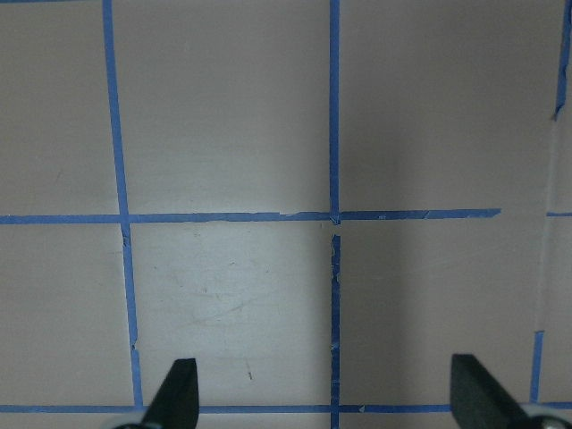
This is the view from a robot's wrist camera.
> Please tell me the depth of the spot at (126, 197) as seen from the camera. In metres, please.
~0.469 metres.
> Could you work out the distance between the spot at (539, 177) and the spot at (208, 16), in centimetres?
~40.0 centimetres.
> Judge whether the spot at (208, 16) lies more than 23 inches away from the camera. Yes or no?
No.
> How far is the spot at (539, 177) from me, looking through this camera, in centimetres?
~46.0 centimetres.
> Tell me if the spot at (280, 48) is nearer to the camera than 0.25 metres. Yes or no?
No.
